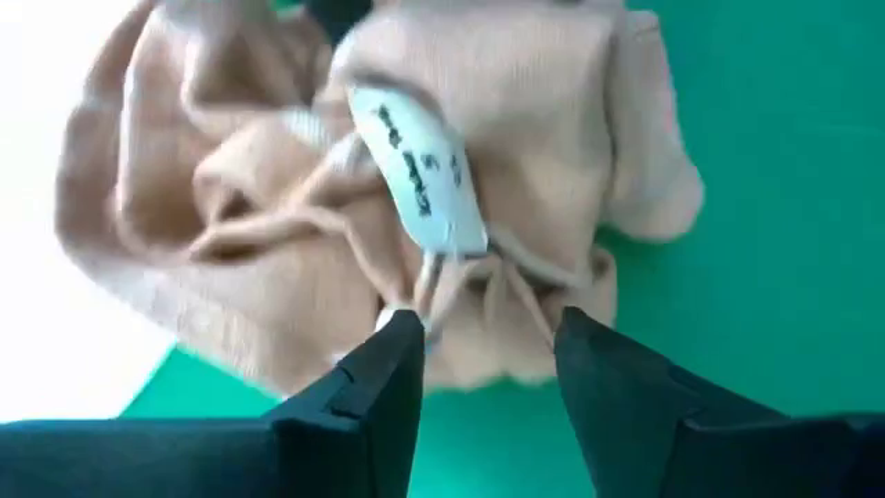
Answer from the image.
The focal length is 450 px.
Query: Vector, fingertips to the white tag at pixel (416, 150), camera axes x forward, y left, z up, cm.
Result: (-0.1, 1.7, 4.4)
